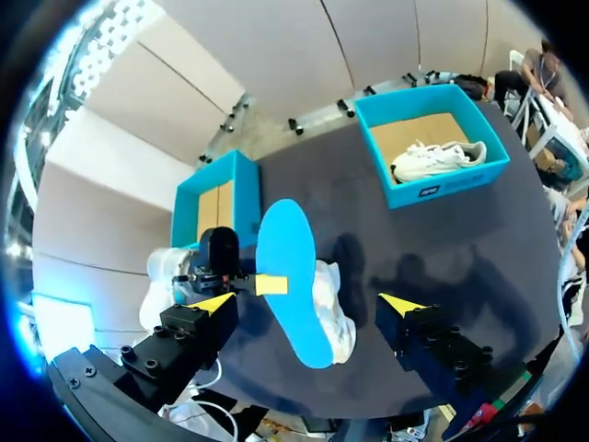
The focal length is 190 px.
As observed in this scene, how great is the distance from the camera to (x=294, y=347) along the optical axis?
0.825ft

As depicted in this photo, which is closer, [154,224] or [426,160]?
[426,160]

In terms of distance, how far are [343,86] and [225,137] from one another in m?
1.60

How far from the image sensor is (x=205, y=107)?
5.809 feet

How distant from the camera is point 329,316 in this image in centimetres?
38.3

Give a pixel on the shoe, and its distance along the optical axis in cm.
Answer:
(334, 308), 39.8 cm

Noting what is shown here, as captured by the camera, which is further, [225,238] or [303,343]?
[225,238]

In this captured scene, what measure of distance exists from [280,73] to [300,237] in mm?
1450

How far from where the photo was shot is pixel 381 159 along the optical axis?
1.297ft

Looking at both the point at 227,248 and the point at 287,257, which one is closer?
the point at 287,257

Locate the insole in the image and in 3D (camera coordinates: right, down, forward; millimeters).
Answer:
[290,268], at (-22, 53, 243)

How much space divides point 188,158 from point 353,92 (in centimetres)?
200.2

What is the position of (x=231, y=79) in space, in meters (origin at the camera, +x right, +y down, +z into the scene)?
(-0.964, -1.866, 1.799)

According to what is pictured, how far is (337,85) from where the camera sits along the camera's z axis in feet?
4.24

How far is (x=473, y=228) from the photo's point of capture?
0.39 metres

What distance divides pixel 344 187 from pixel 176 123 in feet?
7.04

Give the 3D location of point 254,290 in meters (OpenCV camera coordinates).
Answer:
(-0.068, 0.082, 0.234)

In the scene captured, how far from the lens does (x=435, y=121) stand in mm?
485

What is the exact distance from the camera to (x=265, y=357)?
0.53 metres
